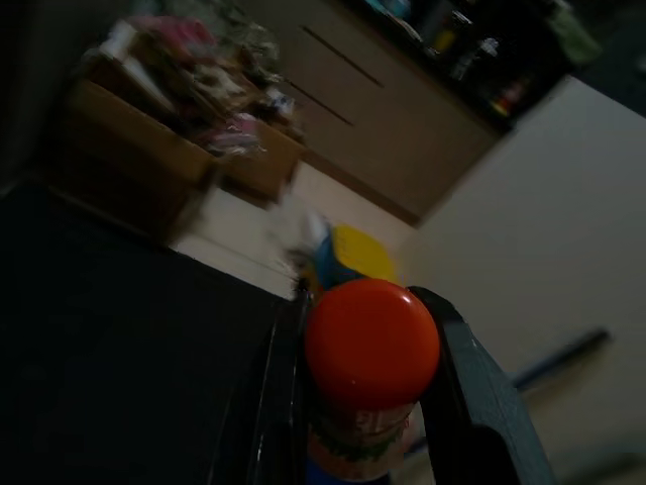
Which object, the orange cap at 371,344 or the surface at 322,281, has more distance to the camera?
surface at 322,281
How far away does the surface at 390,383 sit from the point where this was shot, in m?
0.070
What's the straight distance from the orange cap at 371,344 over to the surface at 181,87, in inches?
41.4
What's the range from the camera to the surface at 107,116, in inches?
36.0
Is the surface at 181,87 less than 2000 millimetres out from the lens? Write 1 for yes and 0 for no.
1
